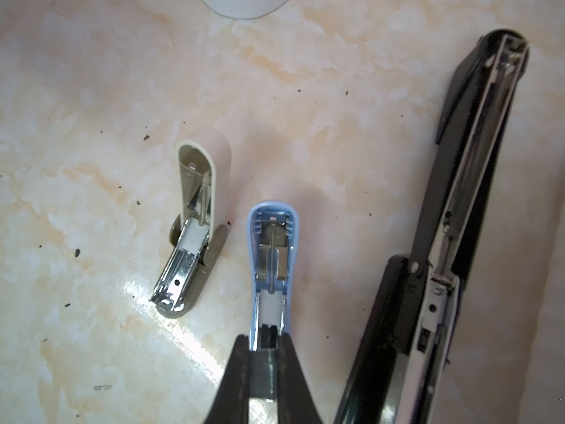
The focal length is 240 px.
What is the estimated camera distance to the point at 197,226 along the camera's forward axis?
0.457 ft

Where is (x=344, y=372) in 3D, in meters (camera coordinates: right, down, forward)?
(0.037, 0.092, 0.148)

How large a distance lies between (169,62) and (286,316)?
19.6 cm

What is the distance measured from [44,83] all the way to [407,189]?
29.1cm

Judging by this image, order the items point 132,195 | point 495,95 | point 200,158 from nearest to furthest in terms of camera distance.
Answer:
1. point 200,158
2. point 495,95
3. point 132,195

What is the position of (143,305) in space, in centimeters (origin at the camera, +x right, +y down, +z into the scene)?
(-9.5, 6.0, 15.3)

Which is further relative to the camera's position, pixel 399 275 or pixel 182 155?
pixel 399 275

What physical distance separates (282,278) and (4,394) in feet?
0.68

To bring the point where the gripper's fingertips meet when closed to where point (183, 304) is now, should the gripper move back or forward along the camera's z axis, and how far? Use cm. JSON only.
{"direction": "forward", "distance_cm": 4.9}

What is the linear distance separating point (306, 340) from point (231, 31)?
0.22 metres

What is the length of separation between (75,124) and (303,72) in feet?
0.60

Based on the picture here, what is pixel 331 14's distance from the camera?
0.608 feet

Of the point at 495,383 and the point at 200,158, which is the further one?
the point at 495,383

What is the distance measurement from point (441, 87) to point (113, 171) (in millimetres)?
242

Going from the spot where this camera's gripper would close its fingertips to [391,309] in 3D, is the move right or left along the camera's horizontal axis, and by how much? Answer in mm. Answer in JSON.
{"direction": "right", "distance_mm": 72}

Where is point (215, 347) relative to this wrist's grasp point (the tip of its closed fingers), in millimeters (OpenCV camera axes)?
(-34, 31, 56)

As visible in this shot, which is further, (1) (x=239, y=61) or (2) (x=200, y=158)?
(1) (x=239, y=61)

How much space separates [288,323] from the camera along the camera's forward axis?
0.14 metres

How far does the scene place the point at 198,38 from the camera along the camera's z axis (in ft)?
0.60

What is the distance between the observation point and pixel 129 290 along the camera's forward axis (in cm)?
15.5

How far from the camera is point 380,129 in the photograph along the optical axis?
17.1 centimetres

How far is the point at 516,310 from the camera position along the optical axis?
154mm

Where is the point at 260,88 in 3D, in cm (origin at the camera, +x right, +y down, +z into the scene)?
(-1.7, -8.6, 17.7)

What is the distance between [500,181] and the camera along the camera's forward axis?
16.6 centimetres

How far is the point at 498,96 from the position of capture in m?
0.14

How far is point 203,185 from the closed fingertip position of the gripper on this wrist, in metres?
0.07

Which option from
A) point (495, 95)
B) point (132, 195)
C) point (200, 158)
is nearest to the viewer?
point (200, 158)
